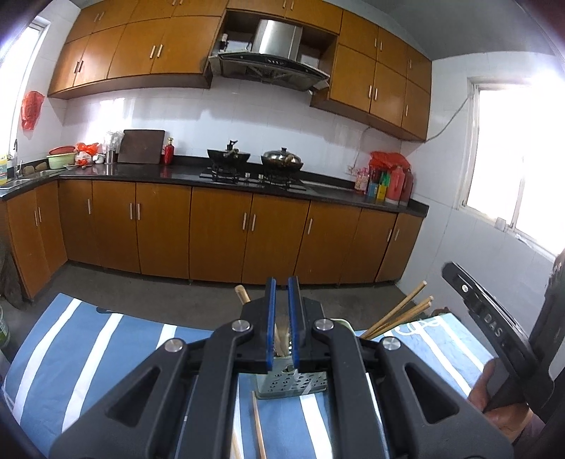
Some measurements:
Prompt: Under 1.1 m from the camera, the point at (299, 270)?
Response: no

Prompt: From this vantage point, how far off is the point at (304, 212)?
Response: about 1.44 m

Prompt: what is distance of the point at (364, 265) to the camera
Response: about 1.74 m

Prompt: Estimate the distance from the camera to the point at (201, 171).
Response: about 1.49 m

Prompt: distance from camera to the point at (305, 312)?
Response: about 0.09 m

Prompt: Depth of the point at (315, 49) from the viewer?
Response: about 1.49 m

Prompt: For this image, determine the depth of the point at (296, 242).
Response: about 1.51 m

